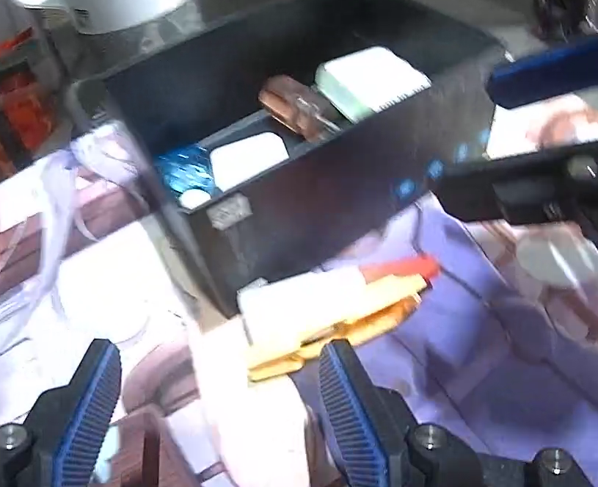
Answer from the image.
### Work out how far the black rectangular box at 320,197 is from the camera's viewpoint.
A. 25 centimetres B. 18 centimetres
B. 18 centimetres

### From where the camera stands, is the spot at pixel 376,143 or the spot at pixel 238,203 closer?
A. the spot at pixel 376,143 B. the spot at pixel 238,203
B. the spot at pixel 238,203

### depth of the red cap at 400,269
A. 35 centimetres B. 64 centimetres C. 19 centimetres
C. 19 centimetres

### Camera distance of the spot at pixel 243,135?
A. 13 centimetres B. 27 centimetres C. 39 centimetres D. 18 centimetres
B. 27 centimetres

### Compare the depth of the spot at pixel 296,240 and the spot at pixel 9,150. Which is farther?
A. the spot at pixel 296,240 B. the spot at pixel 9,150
B. the spot at pixel 9,150

